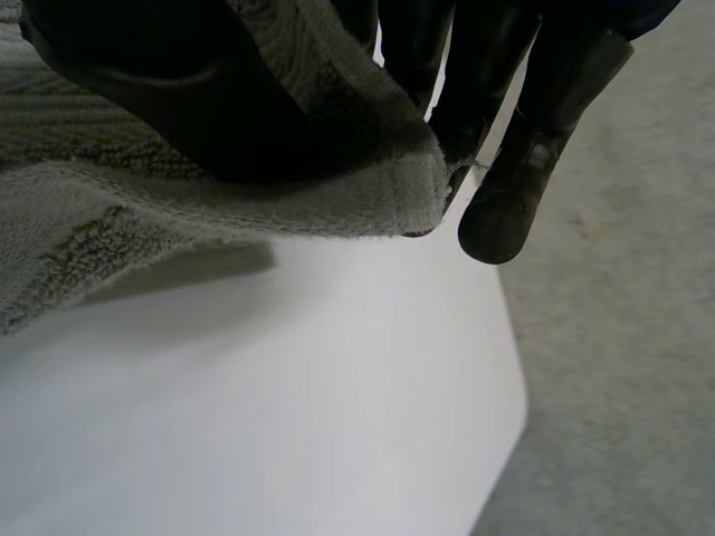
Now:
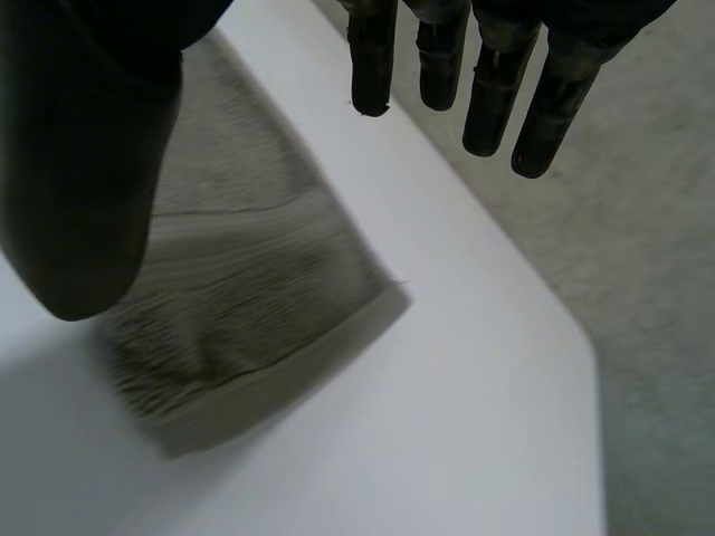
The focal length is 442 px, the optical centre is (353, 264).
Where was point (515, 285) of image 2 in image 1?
[475, 318]
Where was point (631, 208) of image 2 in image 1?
[638, 294]
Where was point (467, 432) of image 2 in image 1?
[311, 469]
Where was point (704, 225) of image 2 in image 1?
[705, 347]
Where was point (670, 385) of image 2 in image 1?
[585, 486]
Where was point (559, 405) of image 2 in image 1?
[451, 467]
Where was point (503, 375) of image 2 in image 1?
[400, 415]
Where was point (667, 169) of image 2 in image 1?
[698, 270]
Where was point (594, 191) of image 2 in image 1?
[609, 258]
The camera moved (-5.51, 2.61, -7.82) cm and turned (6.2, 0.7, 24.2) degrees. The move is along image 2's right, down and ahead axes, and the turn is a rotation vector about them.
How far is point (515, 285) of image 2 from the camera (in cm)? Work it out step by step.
In image 1: (475, 318)
Lens distortion: small
Corrected for the turn = (475, 318) rotated by (-6.2, -0.7, -24.2) degrees = (492, 311)
Parallax in y = 311 - 285 = 26 px
Pixels from centre = 311 - 264 = 47 px
Depth = (focal length · move down - pixels from centre · move ahead) / parallax = (442 · 2.61 - 47 · (-7.82)) / 26 = (1153.62 - (-367.54)) / 26 = 1521.16 / 26 = 58.5 cm
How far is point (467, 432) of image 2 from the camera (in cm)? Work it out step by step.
In image 1: (311, 469)
Lens distortion: small
Corrected for the turn = (311, 469) rotated by (-6.2, -0.7, -24.2) degrees = (406, 529)
Parallax in y = 529 - 432 = 97 px
Pixels from centre = 529 - 264 = 265 px
Depth = (focal length · move down - pixels from centre · move ahead) / parallax = (442 · 2.61 - 265 · (-7.82)) / 97 = (1153.62 - (-2072.3)) / 97 = 3225.92 / 97 = 33.3 cm
